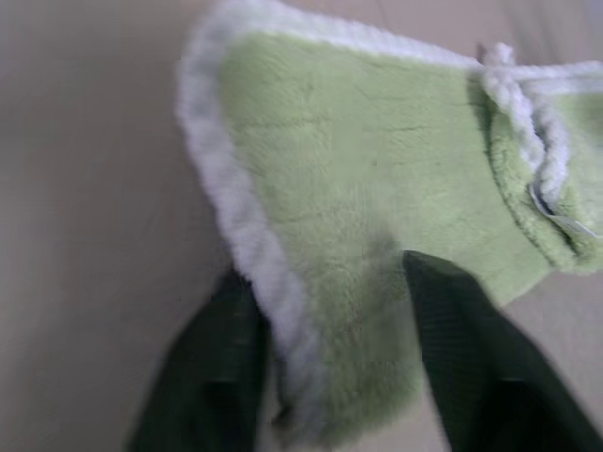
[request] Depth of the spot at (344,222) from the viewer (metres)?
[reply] 0.097 metres.
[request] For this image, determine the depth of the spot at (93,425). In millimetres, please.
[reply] 71 millimetres.
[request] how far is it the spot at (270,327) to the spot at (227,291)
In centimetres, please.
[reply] 1.2 centimetres.
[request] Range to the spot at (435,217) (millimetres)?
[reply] 133 millimetres.
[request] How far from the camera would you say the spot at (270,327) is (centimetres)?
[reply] 7.7 centimetres.
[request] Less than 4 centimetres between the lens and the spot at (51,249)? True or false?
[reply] False.
